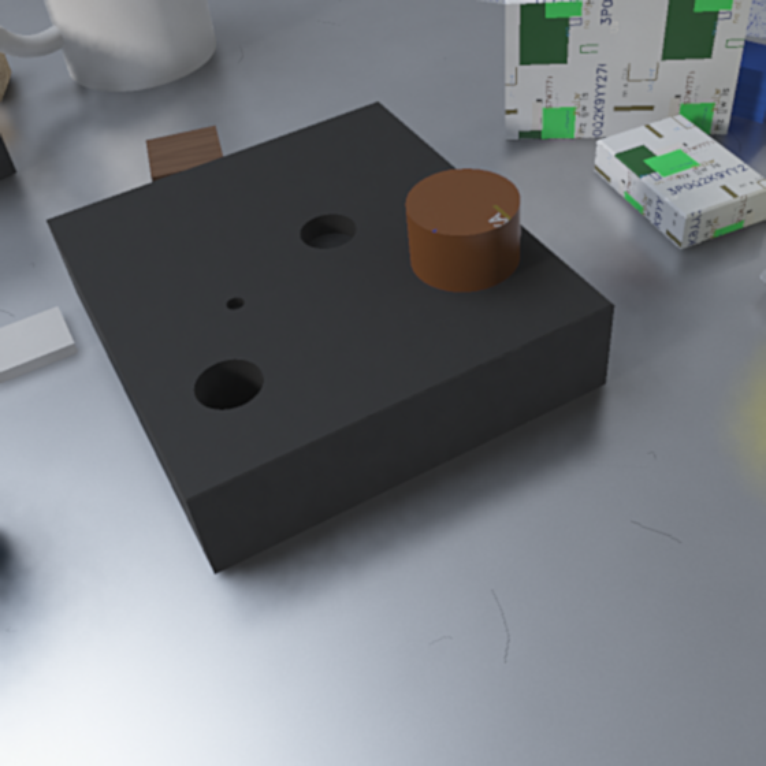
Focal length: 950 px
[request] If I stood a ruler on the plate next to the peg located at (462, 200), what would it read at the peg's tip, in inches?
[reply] 0.8 inches.
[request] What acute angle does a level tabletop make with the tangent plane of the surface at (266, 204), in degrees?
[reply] 0 degrees.
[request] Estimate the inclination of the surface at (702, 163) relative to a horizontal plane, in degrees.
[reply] 0 degrees.
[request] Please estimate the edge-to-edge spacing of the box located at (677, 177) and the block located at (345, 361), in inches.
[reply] 2.3 inches.
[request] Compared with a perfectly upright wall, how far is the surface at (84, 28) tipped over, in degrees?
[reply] 0 degrees.
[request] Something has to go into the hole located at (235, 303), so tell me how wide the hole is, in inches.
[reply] 0.2 inches.
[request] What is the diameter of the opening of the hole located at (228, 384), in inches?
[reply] 0.7 inches.
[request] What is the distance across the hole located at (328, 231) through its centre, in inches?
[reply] 0.7 inches.
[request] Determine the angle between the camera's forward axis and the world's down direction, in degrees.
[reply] 45 degrees.
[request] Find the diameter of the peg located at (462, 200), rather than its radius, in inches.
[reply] 1.3 inches.
